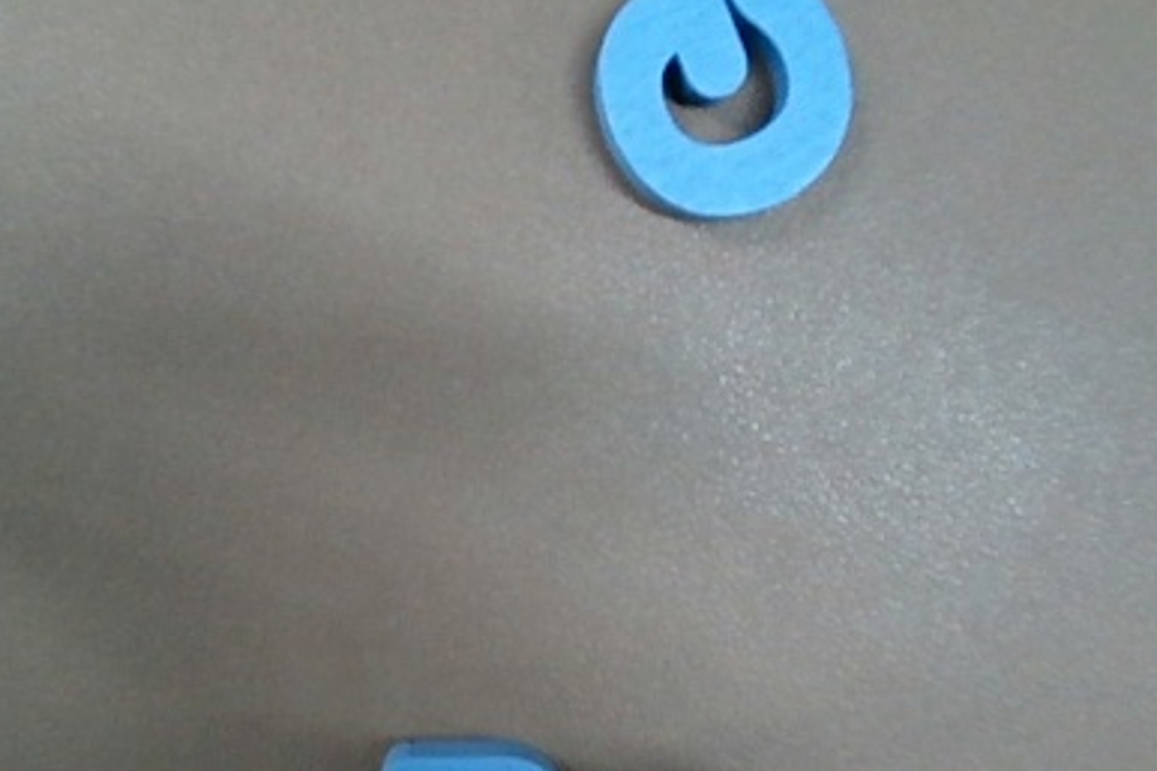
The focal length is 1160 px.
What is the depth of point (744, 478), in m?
0.153
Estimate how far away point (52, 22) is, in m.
0.145
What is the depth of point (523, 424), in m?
0.151
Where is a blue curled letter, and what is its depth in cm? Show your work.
Position in the image: (669, 43)
Endpoints: (601, 111), (849, 70)
Apparent size = sqrt((849 - 601)^2 + (111 - 70)^2) = 251 px
Actual size: about 3.2 cm
Distance = focal length * actual size / apparent size = 1160 * 3.2 / 251 = 14.8 cm
